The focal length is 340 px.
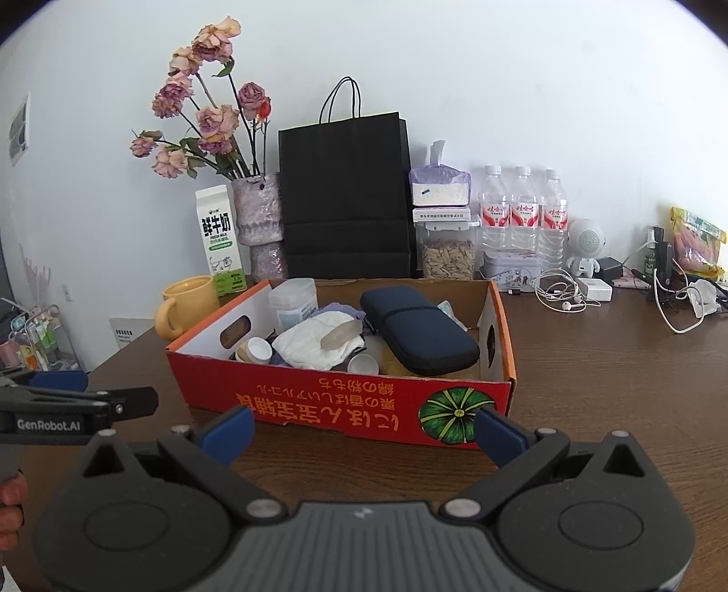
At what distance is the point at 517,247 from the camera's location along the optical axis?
0.61 meters

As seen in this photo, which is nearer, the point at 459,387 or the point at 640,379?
the point at 459,387

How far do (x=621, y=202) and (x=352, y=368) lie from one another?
2.276 ft

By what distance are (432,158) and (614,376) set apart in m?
0.48

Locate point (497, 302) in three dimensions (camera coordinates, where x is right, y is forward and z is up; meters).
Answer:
(0.144, 0.347, 0.029)

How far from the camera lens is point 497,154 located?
587 millimetres

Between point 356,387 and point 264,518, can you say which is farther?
point 356,387

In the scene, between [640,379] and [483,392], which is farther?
[640,379]

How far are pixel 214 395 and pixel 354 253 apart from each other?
16.31 inches

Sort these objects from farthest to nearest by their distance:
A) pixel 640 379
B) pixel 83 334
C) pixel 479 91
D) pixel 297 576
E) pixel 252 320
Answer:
pixel 83 334 → pixel 479 91 → pixel 252 320 → pixel 640 379 → pixel 297 576

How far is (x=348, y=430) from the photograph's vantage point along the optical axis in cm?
28.3

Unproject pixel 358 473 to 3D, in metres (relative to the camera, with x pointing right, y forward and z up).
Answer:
(-0.005, 0.250, -0.114)

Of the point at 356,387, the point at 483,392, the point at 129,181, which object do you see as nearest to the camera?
the point at 483,392

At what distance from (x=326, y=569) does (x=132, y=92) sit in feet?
4.12

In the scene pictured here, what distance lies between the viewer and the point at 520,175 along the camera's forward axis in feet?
1.88

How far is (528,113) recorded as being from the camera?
0.53 m

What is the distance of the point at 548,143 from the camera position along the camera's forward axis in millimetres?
544

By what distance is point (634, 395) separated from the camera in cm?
28.1

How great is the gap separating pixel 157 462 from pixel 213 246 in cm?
66.4

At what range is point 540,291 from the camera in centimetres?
54.6

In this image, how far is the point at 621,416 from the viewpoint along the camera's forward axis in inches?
10.16

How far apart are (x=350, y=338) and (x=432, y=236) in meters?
0.35

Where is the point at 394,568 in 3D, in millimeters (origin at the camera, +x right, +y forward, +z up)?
(4, 41, -35)
